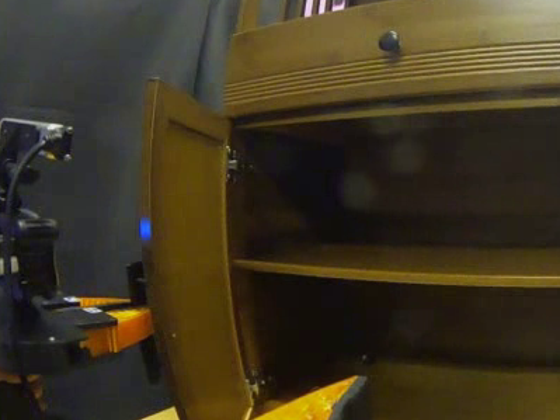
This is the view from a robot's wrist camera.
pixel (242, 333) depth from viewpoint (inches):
26.8
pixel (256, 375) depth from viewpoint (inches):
27.3
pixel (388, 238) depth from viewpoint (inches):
37.4
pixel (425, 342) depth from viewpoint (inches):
36.3
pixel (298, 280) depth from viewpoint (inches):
33.2
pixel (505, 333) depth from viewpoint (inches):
32.0
